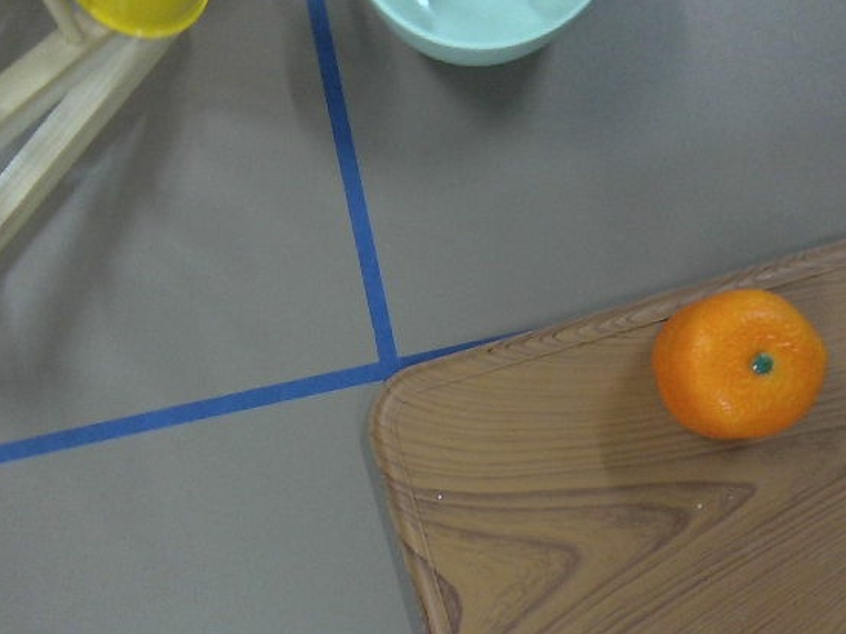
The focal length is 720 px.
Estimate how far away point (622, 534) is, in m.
0.358
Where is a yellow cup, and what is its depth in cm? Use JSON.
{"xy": [139, 19], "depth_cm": 34.7}
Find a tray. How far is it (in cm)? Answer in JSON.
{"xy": [625, 573], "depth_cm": 35.7}
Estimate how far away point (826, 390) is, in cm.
36.2
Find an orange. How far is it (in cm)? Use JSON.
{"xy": [737, 360], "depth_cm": 31.4}
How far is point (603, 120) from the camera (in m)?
0.387
